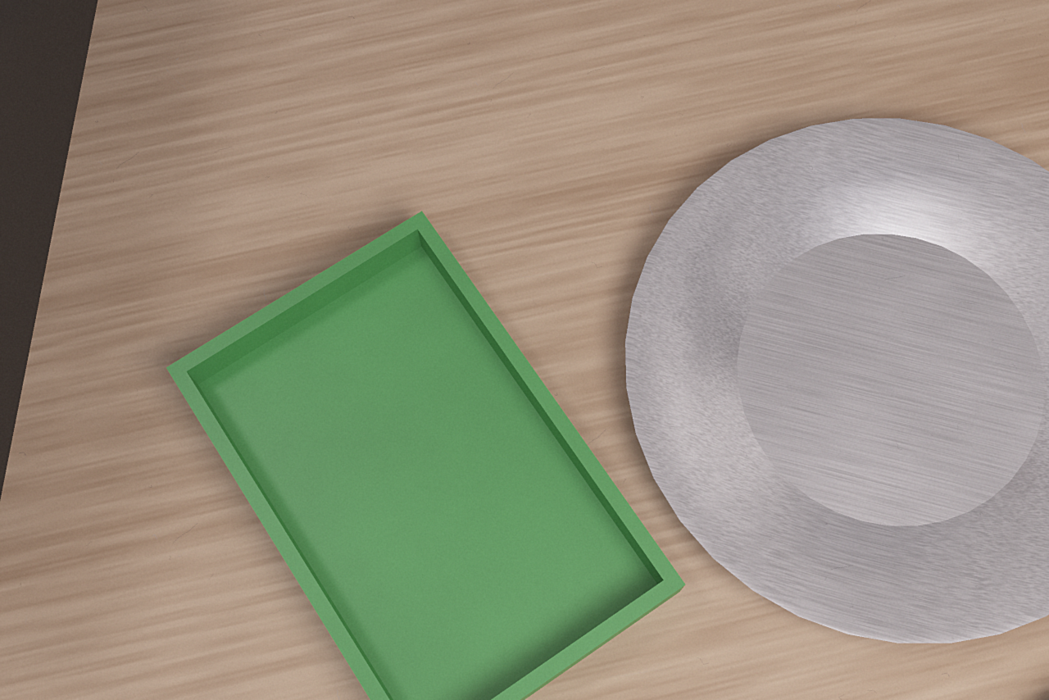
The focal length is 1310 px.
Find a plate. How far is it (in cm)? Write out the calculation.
Position in the image: (858, 377)
Endpoints: (837, 121), (837, 629)
Apparent size = 629 - 121 = 508 px
Actual size ≈ 20.3 cm
Depth = focal length · actual size / apparent size = 1310 · 20.3 / 508 = 52.3 cm
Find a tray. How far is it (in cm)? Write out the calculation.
Position in the image: (423, 479)
Endpoints: (306, 282), (551, 680)
Apparent size = √((551 - 306)² + (680 - 282)²) = 467 px
Actual size ≈ 17.7 cm
Depth = focal length · actual size / apparent size = 1310 · 17.7 / 467 = 49.7 cm
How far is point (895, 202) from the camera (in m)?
0.53
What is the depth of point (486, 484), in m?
0.50
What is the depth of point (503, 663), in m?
0.48
